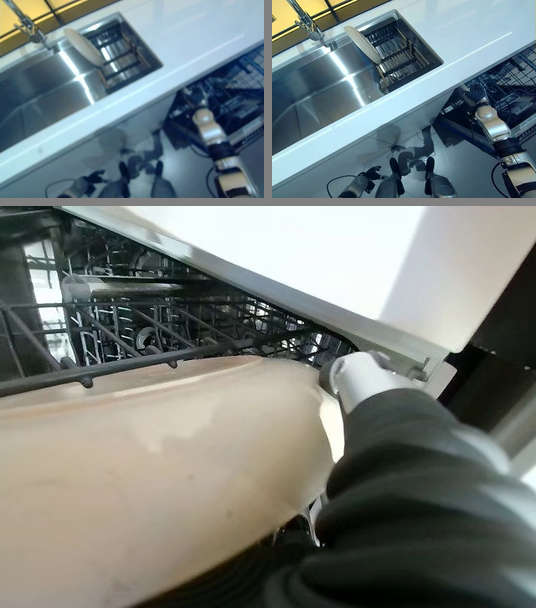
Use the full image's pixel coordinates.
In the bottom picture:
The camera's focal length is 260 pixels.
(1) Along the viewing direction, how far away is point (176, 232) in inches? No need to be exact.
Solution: By my estimate, point (176, 232) is 6 inches from the camera.
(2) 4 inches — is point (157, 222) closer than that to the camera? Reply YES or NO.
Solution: NO.
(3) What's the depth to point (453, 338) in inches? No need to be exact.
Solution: The distance from the camera to point (453, 338) is 3 inches.
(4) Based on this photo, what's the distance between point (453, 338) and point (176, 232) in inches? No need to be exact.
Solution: From point (453, 338) to point (176, 232) it is 6 inches.
